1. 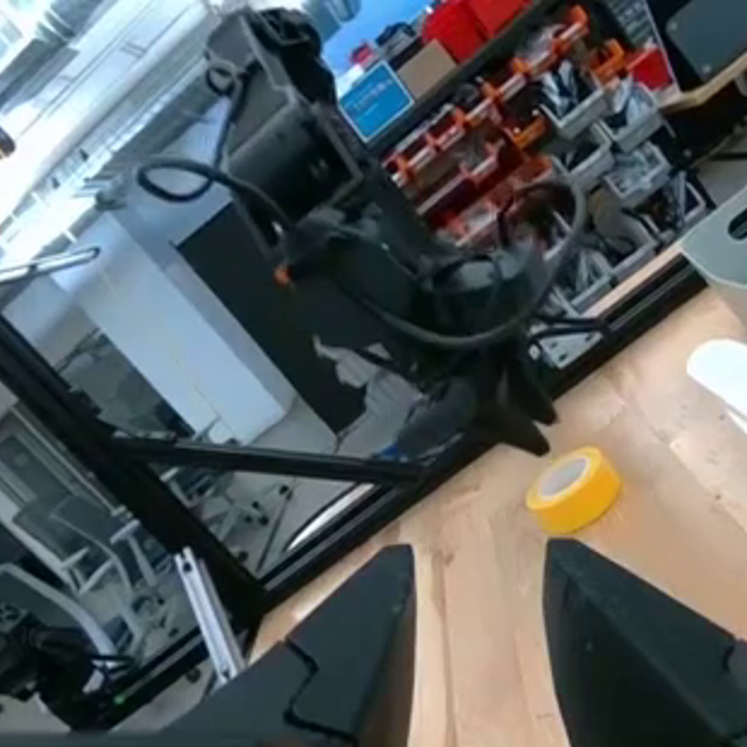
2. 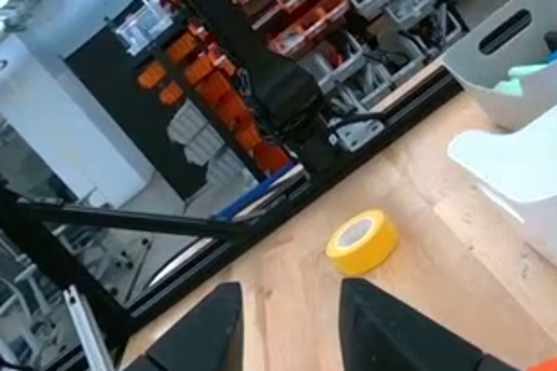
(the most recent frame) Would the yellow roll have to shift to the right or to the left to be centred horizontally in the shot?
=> Left
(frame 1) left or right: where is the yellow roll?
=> Right
